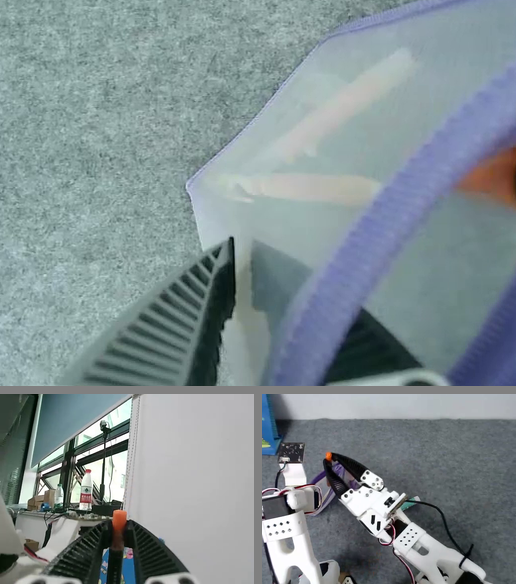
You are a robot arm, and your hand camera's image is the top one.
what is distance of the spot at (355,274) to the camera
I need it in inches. 3.3
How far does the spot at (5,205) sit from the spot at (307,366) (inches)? 10.3
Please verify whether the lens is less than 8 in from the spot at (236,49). No.
